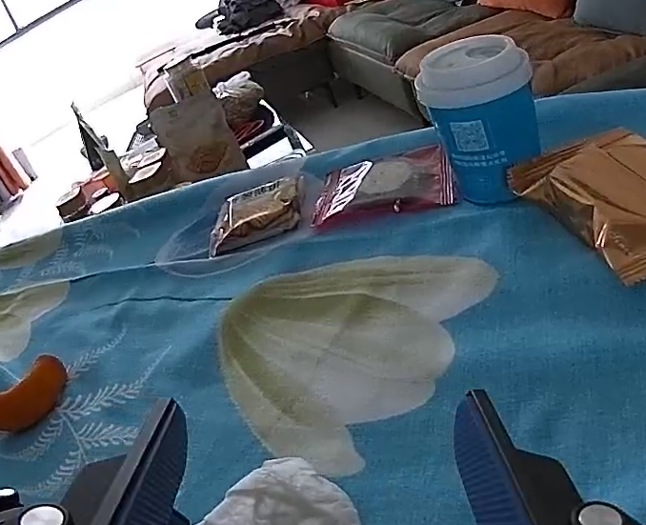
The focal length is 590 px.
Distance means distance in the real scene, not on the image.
Q1. So how far is pixel (589, 509) from pixel (545, 451)?
A1. 10 cm

Q2. Pixel (338, 102) and pixel (292, 415): distance?
A2. 244 cm

Q3. What is the depth value of pixel (77, 90)?
A3. 441 cm

Q4. What's the z-distance of pixel (545, 451) from the camera?
A4. 17 cm

Q5. How much depth separates pixel (236, 210) from pixel (338, 102)?
A5. 218 cm

Q6. So how far away from us is pixel (589, 509) in this picture?
A6. 8 cm

